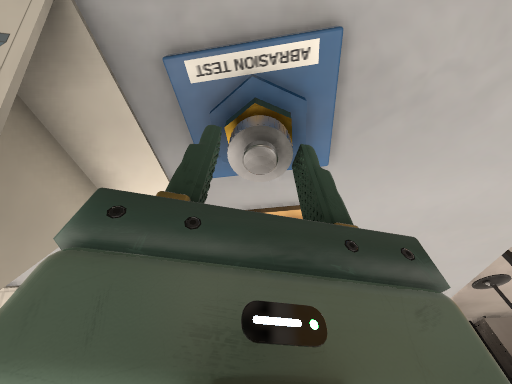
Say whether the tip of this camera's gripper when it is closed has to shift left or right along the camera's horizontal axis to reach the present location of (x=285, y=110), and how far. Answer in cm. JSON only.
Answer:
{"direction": "right", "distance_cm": 2.0}

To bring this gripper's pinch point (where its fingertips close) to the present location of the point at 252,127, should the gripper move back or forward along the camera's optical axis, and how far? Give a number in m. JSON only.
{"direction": "back", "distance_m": 0.023}

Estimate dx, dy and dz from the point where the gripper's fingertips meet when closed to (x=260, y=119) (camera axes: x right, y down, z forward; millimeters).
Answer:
(1, -14, -17)

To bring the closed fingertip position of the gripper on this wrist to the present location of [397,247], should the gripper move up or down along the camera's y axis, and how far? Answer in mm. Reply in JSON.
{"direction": "down", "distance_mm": 51}

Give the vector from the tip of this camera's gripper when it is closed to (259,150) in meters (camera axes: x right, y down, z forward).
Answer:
(0.000, 0.006, -0.019)

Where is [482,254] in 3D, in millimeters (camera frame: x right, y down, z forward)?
(344, 95, 313)

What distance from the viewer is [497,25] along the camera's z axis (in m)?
0.135

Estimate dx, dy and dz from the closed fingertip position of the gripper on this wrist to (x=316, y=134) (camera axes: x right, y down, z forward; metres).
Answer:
(0.049, -0.016, 0.025)

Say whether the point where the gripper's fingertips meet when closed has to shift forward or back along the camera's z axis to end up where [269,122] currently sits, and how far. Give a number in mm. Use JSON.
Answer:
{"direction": "back", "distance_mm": 20}

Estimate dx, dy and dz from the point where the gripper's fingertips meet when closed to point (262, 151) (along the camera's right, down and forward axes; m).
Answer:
(0.002, 0.007, -0.019)

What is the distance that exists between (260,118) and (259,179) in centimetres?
4.3

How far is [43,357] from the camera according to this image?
0.033 metres

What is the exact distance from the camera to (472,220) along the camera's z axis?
0.859 ft

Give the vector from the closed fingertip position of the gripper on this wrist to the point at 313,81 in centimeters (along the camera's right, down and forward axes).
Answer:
(3.9, -4.7, -0.2)

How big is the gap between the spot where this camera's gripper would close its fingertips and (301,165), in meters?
0.035

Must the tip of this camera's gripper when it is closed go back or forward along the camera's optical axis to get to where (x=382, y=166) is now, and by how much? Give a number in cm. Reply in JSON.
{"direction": "forward", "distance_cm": 6.0}

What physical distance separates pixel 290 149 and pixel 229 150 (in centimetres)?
4.0

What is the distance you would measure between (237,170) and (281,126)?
4.3 centimetres

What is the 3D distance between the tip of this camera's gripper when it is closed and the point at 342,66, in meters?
0.086

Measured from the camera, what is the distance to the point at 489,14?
0.431ft
